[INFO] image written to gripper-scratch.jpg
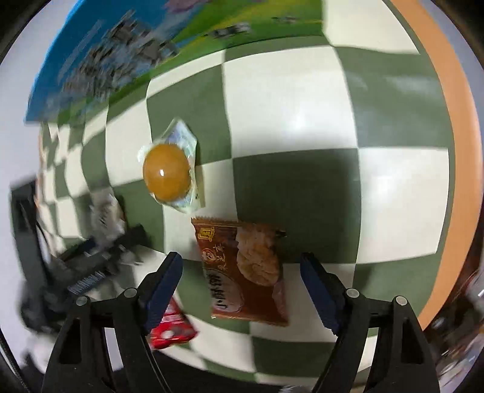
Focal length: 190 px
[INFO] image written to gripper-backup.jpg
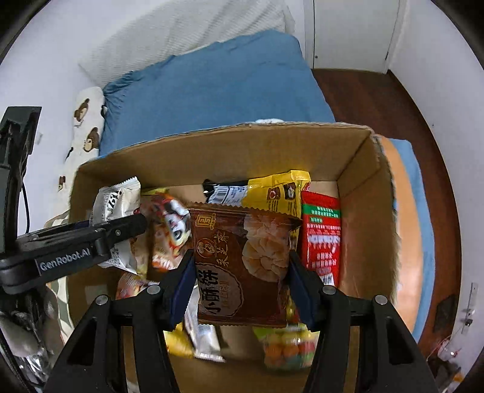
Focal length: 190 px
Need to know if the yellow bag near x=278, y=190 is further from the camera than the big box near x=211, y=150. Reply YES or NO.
YES
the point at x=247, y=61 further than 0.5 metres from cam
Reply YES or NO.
YES
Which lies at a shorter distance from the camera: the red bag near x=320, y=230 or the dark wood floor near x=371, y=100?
Pretty sure it's the red bag.
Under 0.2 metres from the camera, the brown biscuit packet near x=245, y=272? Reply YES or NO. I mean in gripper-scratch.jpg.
YES
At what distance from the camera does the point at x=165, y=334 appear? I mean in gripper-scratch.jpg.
It's about 0.155 metres away.
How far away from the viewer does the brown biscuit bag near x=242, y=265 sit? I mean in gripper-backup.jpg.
It's about 0.103 metres away.
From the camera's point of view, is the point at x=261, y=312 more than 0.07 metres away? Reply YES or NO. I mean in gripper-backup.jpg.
YES
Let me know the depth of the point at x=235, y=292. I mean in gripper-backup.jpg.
Its depth is about 0.106 metres.
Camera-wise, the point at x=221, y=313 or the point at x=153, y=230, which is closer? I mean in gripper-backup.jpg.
The nearer one is the point at x=221, y=313.
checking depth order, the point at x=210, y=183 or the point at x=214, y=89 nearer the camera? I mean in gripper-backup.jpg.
The point at x=210, y=183 is closer.
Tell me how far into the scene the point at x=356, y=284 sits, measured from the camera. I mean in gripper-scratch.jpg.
I'd say 0.099 metres.
